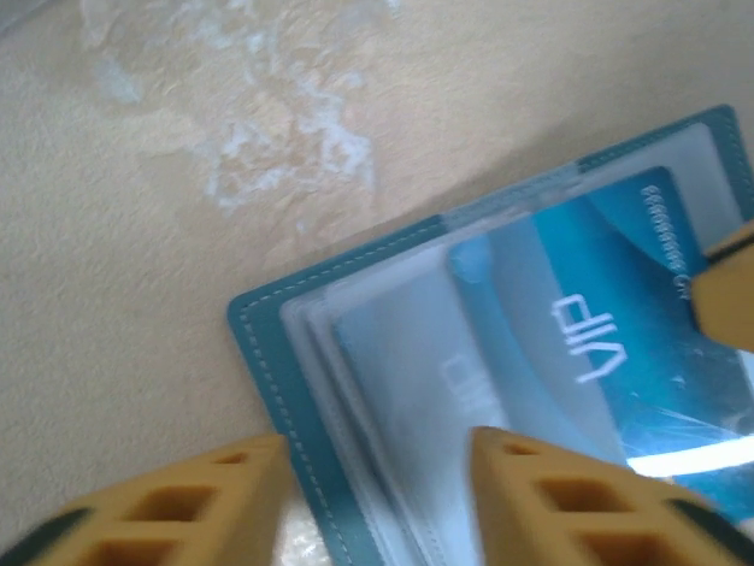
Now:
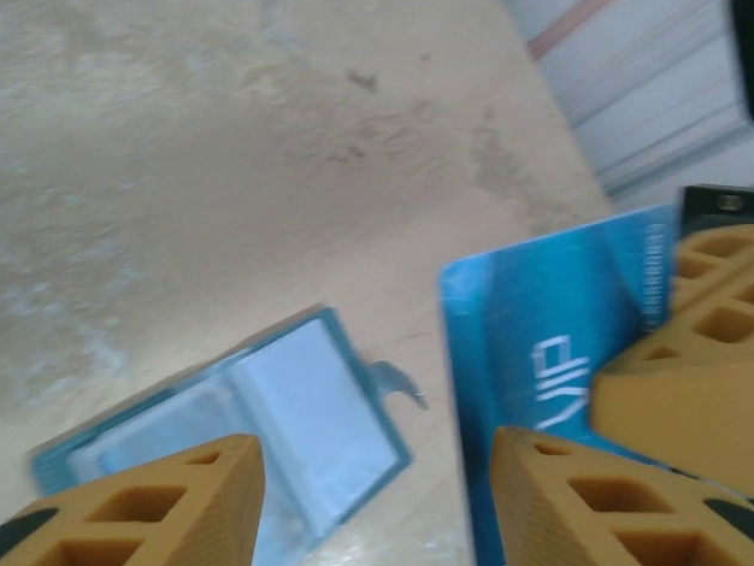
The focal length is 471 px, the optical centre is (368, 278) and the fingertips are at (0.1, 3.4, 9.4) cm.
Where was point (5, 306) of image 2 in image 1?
[182, 27]
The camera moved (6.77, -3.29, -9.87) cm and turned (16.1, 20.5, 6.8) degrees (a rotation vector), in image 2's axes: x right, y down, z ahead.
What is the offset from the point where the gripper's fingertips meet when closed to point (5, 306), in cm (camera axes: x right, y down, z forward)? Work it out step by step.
Match in image 1: (182, 27)
Lens distortion: small
Without the rotation = (182, 27) rotated by (-16.1, -20.5, -6.8) degrees = (-47, 177)
Shift in y = 177 - 306 = -129 px
Pixels from centre = 177 - 278 = -101 px
Depth = (focal length * move down - pixels from centre * move ahead) / shift = (471 * (-3.29) - (-101) * (-9.87)) / (-129) = (-1549.59 - 996.87) / (-129) = -2546.46 / (-129) = 19.7 cm
Right of the camera ~ -15.4 cm
Down from the camera ~ 1.2 cm
Offset = (right, down, depth) - fingertips = (-15.4, 1.2, 19.7) - (0.1, 3.4, 9.4) = (-15.5, -2.2, 10.3) cm
Between the fingers? no
